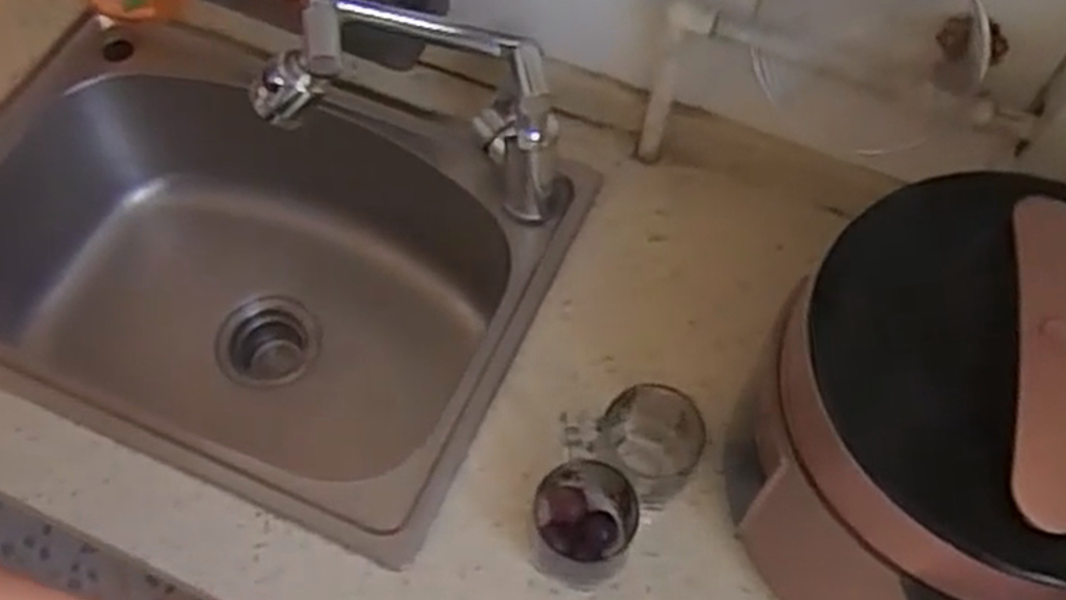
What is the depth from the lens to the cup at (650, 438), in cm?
79.2
